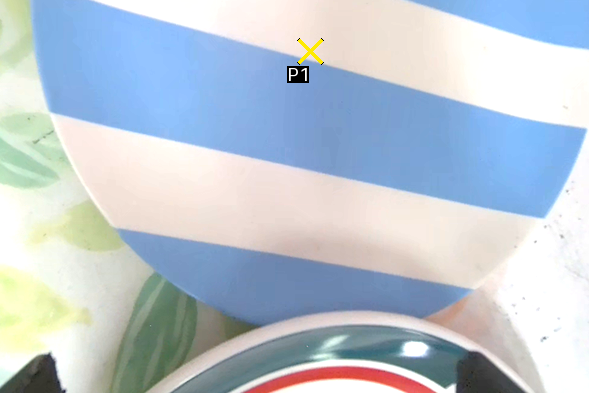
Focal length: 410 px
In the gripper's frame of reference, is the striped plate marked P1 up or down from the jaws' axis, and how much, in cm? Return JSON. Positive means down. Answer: {"down_cm": -5.2}
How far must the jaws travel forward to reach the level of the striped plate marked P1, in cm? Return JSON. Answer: {"value_cm": 8.0}
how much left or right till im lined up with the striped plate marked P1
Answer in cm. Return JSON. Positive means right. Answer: {"right_cm": 1.9}
